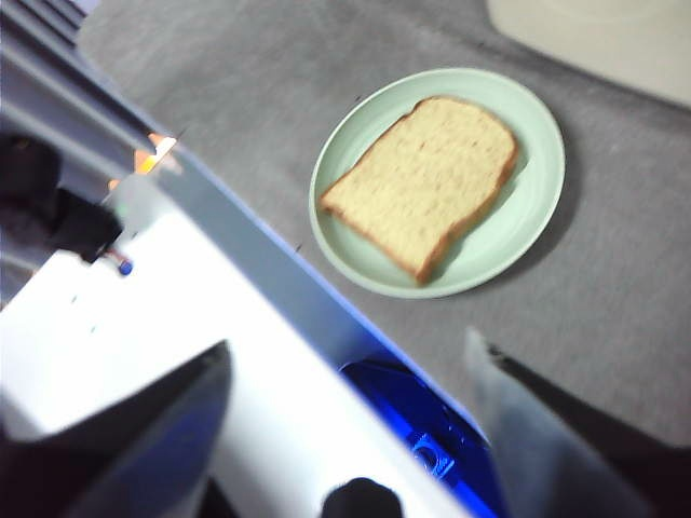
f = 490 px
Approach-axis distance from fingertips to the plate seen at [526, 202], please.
Looks like 23.9 centimetres.
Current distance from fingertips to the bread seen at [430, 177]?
26.7 centimetres away.
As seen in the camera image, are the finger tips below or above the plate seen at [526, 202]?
In the camera image, the finger tips are below the plate seen at [526, 202].
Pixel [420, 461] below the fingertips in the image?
Yes.
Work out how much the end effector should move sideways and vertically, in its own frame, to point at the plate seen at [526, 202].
It's 12.9 centimetres to the right and 2.1 centimetres down.
